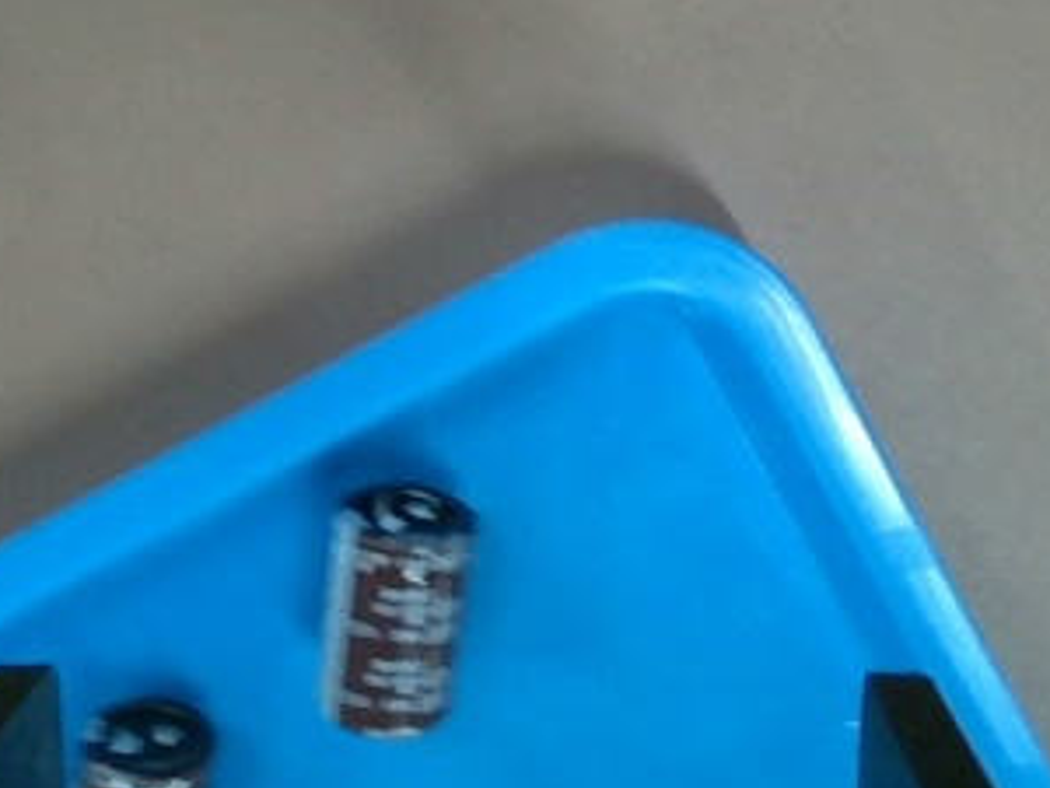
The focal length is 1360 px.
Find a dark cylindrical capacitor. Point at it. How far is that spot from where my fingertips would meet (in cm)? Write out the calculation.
Where the fingertips would meet: at (461, 745), depth ≈ 16.4 cm
Dark cylindrical capacitor: at (407, 534), depth ≈ 27.6 cm
Forward = object depth − fingertip depth = 27.6 − 16.4 = 11.2 cm
Right of the fingertips ≈ -1.8 cm
Down from the fingertips ≈ -0.1 cm
Straight-line distance = √(forward² + right² + down²) = √(11.2² + (-1.8)² + (-0.1)²) = 11.3 cm
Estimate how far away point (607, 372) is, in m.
0.297
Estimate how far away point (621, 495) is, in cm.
30.3
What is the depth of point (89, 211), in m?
0.290
